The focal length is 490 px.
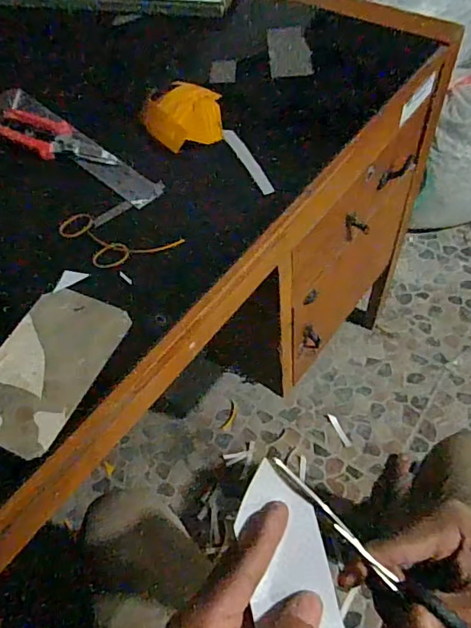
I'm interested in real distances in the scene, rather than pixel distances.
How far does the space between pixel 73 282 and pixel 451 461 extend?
496mm

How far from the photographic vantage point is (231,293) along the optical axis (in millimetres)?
492

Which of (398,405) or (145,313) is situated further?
(398,405)

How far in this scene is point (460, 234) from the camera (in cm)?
140.6

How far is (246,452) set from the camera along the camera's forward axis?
3.715 feet

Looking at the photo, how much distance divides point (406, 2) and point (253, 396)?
0.980 meters

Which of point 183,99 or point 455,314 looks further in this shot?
point 455,314

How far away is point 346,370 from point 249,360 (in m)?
0.243

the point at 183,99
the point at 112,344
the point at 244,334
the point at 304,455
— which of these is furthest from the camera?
the point at 244,334

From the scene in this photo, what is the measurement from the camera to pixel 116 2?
72.3 centimetres

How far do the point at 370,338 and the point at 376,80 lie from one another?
752mm

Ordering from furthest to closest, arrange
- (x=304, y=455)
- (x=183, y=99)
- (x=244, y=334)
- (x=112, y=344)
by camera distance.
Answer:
1. (x=244, y=334)
2. (x=304, y=455)
3. (x=183, y=99)
4. (x=112, y=344)

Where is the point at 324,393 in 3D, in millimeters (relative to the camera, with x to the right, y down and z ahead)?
(216, 193, 1188)

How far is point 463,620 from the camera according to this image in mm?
281

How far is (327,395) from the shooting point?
46.71 inches

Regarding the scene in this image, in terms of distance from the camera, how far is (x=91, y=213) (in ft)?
1.733

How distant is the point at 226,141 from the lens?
584 mm

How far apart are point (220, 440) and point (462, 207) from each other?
0.879m

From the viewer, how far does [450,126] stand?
123.9cm

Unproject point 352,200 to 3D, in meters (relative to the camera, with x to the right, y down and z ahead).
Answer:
(0.160, -0.155, 0.672)

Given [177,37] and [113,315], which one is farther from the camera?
[177,37]

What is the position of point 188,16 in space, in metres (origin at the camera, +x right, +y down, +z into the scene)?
(-0.066, -0.423, 0.698)

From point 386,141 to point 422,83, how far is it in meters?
0.090
